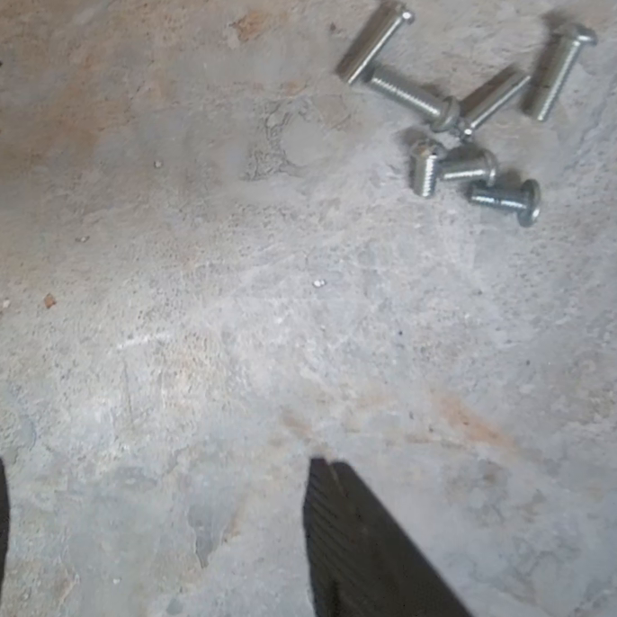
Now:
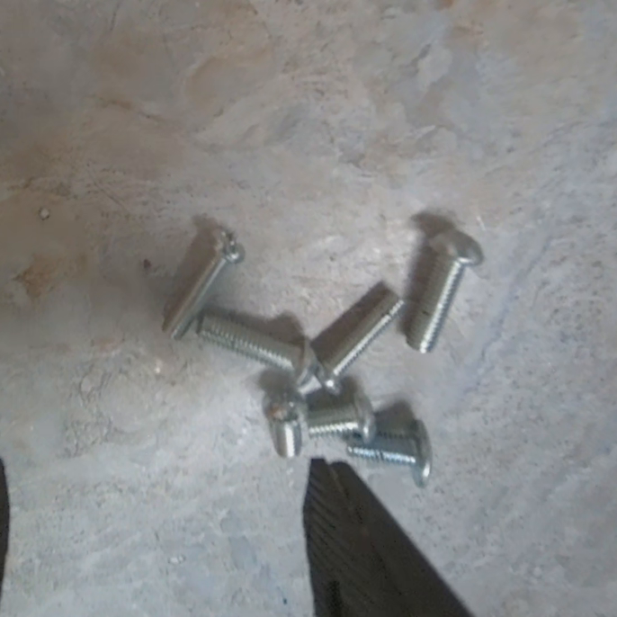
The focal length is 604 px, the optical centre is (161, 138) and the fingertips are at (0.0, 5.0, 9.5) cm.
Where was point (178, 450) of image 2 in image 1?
[334, 186]
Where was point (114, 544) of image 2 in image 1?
[272, 262]
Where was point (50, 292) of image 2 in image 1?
[256, 40]
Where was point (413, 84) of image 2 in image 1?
out of view
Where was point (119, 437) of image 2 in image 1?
[290, 169]
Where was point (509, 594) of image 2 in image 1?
[581, 354]
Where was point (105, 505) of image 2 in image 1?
[270, 226]
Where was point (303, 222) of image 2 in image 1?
[456, 8]
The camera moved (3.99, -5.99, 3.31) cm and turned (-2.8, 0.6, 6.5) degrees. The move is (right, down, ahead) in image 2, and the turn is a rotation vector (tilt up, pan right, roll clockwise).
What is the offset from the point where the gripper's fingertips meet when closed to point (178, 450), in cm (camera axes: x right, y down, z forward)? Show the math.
Match in image 1: (334, 186)
Lens distortion: small
Corrected for the turn = (334, 186) rotated by (2.8, -0.6, -6.5) degrees = (329, 137)
Parallax in y = 137 − 450 = -313 px
Pixels from centre = 137 − 138 = -1 px
Depth = (focal length × move down − pixels from centre × move ahead) / parallax = (604 × (-5.99) − (-1) × 3.31) / (-313) = (-3617.96 − (-3.31)) / (-313) = -3614.65 / (-313) = 11.5 cm
Right of the camera ≈ 0.3 cm
Down from the camera ≈ 5.6 cm
From the fingertips = (right, down, depth) − fingertips = (0.3, 5.6, 11.5) − (0.0, 5.0, 9.5) = (0.3, 0.6, 2.0) cm
Between the fingers? no
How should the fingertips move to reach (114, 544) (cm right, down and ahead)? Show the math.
Match in image 1: (272, 262)
Lens distortion: small
Corrected for the turn = (272, 262) rotated by (2.8, -0.6, -6.5) degrees = (276, 219)
Parallax in y = 219 − 544 = -325 px
Pixels from centre = 219 − 138 = 81 px
Depth = (focal length × move down − pixels from centre × move ahead) / parallax = (604 × (-5.99) − 81 × 3.31) / (-325) = (-3617.96 − 268.11) / (-325) = -3886.07 / (-325) = 12.0 cm
Right of the camera ≈ -0.9 cm
Down from the camera ≈ 7.5 cm
From the fingertips = (right, down, depth) − fingertips = (-0.9, 7.5, 12.0) − (0.0, 5.0, 9.5) = (-0.9, 2.5, 2.5) cm
Between the fingers? no
